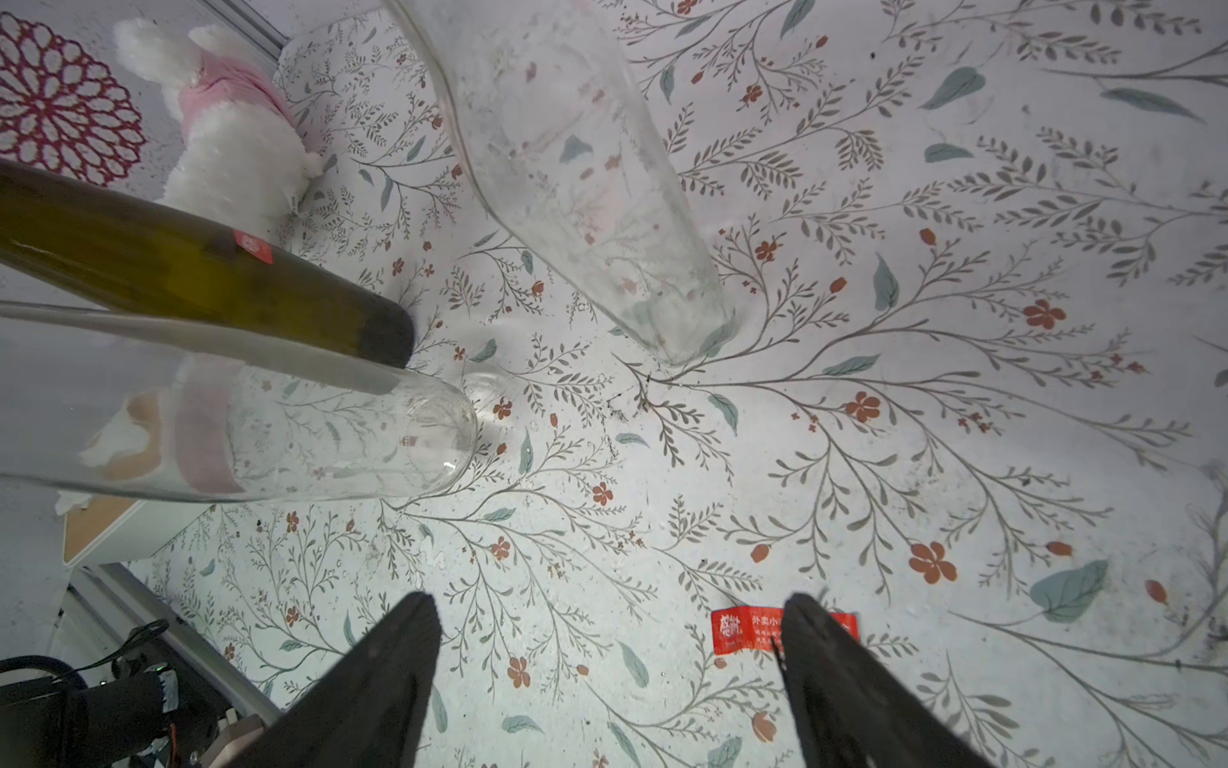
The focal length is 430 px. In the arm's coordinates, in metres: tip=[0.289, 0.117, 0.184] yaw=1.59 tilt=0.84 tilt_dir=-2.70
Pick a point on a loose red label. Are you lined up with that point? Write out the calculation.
Loose red label: at (744, 628)
Spot straight below the gripper: (735, 553)
Gap right in the image ≈ 0.002 m
Gap up in the image ≈ -0.037 m
Image right, in the arm's axes = (cos(yaw), sin(yaw)) = (cos(1.59), sin(1.59)) = (-0.019, 1.000)
Image up, in the arm's axes = (-sin(yaw), cos(yaw)) = (-1.000, -0.019)
Move = gap right × image right + gap up × image up = 0.002 × (-0.019, 1.000) + (-0.037) × (-1.000, -0.019) = (0.037, 0.003) m
Goal = tip + move = (0.289, 0.117) + (0.037, 0.003) = (0.326, 0.120) m
Distance to move = √(0.037² + 0.003²) = 0.037 m
Lined up (within 0.02 m)? 0.037 ≥ 0.02, so no
